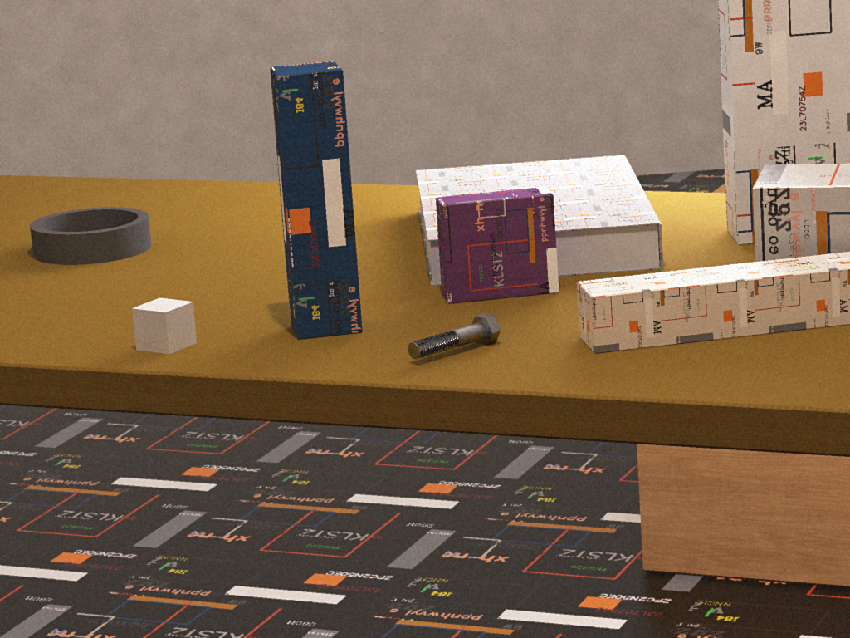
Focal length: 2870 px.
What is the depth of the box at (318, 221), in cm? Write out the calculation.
True size: about 18.4 cm
Edges: (306, 64), (328, 335)
Size in the image = sqrt((328 - 306)^2 + (335 - 64)^2) = 272 px
Depth = focal length * true size / size in the image = 2870 * 18.4 / 272 = 194.1 cm
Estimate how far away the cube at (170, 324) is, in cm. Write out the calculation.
True size: about 4.0 cm
Edges: (134, 328), (194, 323)
Size in the image = sqrt((194 - 134)^2 + (328 - 323)^2) = 60 px
Depth = focal length * true size / size in the image = 2870 * 4.0 / 60 = 191.3 cm
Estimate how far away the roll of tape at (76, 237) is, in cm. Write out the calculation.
True size: about 9.1 cm
Edges: (31, 242), (149, 229)
Size in the image = sqrt((149 - 31)^2 + (242 - 229)^2) = 119 px
Depth = focal length * true size / size in the image = 2870 * 9.1 / 119 = 219.5 cm
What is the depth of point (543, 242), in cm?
200.8
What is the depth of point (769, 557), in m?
3.34
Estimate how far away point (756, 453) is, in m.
3.31
